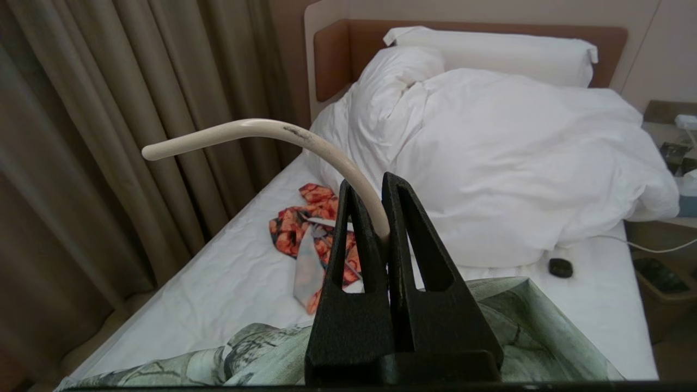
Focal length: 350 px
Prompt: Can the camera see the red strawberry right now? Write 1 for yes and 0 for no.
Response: 0

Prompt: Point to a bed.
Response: (218,282)

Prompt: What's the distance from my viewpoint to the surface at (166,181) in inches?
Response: 58.6 inches

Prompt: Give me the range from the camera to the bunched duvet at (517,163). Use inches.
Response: 34.4 inches

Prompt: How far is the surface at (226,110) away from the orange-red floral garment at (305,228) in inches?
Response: 37.7 inches

